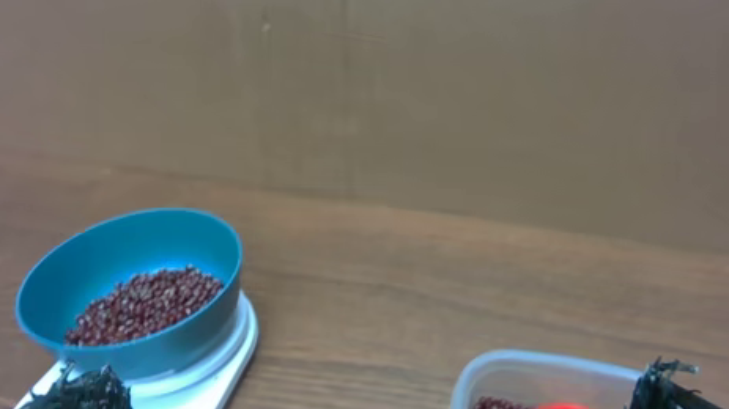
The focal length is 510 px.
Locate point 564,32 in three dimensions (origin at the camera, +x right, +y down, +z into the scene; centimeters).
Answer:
(19.9, -17.1, 50.0)

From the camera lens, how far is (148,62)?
2.188 feet

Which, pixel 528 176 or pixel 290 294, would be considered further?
pixel 528 176

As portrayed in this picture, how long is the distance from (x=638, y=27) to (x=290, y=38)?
1.197ft

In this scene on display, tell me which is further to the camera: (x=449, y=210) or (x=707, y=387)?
(x=449, y=210)

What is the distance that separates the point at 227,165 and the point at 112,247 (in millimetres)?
265

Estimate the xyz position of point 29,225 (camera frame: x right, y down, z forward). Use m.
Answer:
(-0.422, 0.027, 0.655)

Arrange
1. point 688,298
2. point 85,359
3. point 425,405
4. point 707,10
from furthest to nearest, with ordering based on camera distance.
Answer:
1. point 688,298
2. point 707,10
3. point 425,405
4. point 85,359

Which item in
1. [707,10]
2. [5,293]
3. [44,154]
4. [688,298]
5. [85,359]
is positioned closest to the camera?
[85,359]

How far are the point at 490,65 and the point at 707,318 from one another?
13.24 inches

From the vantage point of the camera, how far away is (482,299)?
519 mm

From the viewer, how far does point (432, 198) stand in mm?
649

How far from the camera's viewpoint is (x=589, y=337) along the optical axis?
18.59 inches

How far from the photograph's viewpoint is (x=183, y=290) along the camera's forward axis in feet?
1.526

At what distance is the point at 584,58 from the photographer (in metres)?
0.508

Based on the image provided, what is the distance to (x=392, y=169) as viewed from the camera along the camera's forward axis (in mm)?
642

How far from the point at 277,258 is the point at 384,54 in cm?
25.9

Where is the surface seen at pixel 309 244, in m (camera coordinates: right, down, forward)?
(-0.064, 0.048, 0.608)

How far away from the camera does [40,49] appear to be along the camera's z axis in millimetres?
711

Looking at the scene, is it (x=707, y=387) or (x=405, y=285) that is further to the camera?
(x=405, y=285)

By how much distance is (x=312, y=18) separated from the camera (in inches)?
22.44

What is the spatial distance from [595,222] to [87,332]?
537 millimetres

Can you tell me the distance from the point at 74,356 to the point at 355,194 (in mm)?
395
